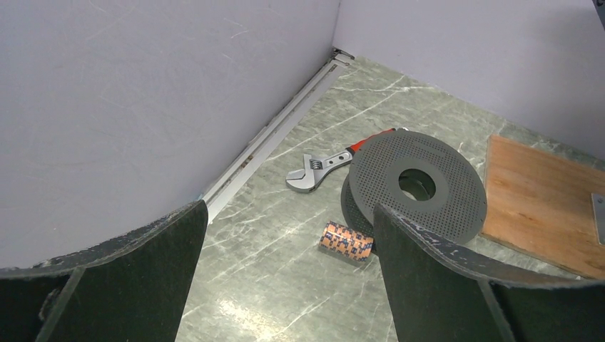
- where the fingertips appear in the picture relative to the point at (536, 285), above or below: above
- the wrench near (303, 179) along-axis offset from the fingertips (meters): 0.222
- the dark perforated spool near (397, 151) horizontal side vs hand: right
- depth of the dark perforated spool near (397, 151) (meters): 0.471
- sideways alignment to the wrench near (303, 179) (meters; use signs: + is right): +0.007
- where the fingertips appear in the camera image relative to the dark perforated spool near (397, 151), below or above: below
